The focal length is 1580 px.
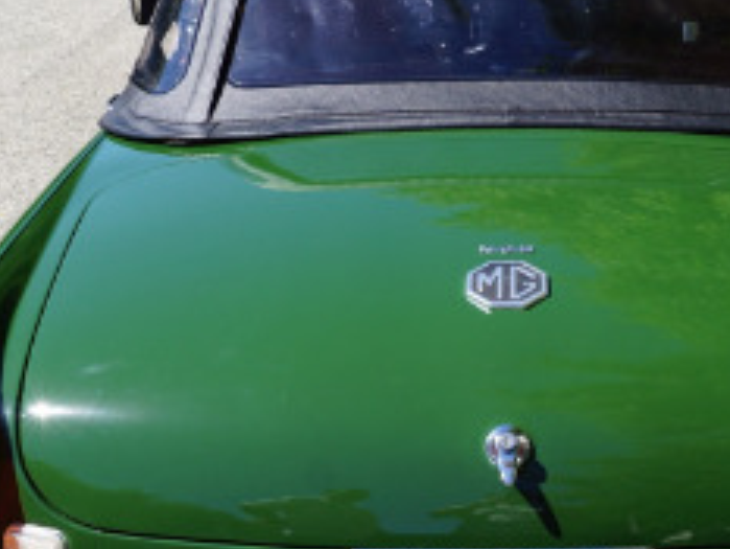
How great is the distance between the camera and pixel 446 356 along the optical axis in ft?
8.19

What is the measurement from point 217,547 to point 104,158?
4.01ft

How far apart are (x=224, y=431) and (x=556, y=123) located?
45.6 inches

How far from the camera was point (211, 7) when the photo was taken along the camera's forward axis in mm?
3479

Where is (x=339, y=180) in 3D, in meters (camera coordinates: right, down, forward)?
(-0.05, -0.18, 3.10)

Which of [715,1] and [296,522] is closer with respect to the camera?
[296,522]

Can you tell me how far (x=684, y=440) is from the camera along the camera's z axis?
7.79 feet

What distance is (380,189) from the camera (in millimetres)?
3041

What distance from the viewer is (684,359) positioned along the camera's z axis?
8.10 ft

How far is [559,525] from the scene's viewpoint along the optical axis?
7.70 feet

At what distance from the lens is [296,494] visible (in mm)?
2407

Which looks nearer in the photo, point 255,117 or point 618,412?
point 618,412

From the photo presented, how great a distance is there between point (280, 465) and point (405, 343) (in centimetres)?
29

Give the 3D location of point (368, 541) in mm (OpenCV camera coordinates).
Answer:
(5, 403, 2391)

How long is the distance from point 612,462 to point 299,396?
0.50 m

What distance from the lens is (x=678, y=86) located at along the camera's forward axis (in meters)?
3.35

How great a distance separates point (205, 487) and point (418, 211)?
2.44ft

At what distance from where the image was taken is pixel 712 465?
236 centimetres

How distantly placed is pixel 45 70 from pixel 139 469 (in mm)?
7117

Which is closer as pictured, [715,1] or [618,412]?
[618,412]

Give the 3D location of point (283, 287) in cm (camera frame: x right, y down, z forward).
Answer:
(-14, 2, 273)
